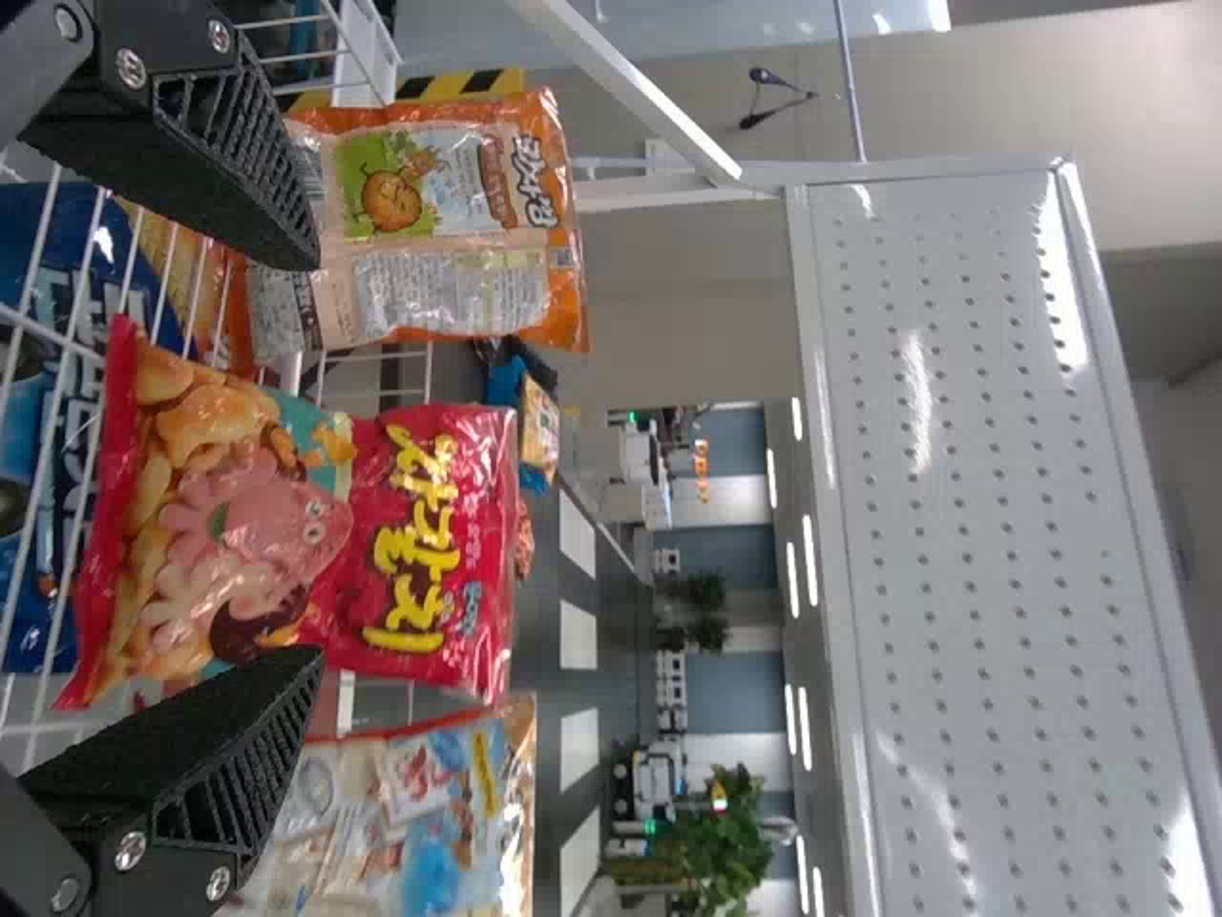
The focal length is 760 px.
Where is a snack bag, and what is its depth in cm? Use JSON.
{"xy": [270, 520], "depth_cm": 34.0}
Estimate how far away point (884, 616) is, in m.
0.419
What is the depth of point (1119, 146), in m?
1.671
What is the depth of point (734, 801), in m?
6.775
